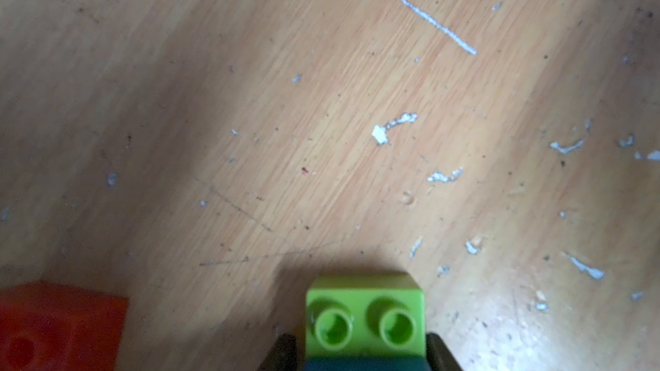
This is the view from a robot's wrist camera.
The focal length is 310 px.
Q1. Closer to the jaws, the lime green brick at (364, 320) or is it the translucent red brick at (25, 366)?
A1. the lime green brick

